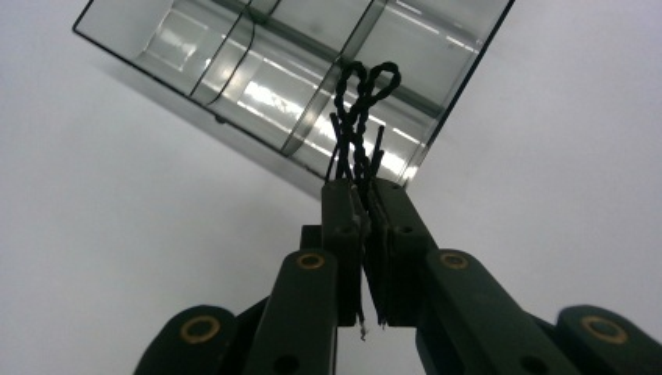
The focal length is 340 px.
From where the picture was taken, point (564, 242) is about 7.1 in away.
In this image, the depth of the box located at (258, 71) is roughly 8.0 in.
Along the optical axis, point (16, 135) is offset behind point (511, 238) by 1.2 in.
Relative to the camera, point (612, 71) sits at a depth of 7.4 in.
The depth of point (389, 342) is 7.2 in.
